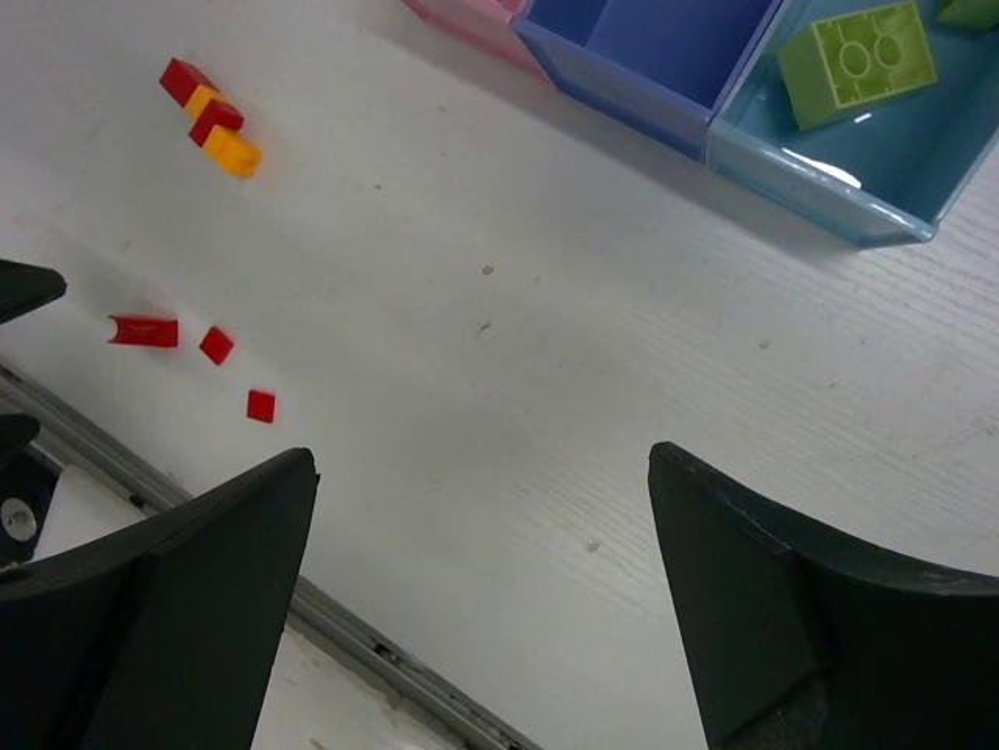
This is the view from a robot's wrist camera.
In the photo, the light cyan bin at 879,175 is found to the right of the gripper.
With respect to the gripper tips, the lateral displacement of the green brick at 848,63 is one hundred twenty-nine millimetres to the right.
The forward offset of the light cyan bin at 879,175 from the gripper's fingertips along the approach axis is one hundred thirty-four millimetres.
The picture puts the green brick at 848,63 at a depth of two hundred seventeen millimetres.
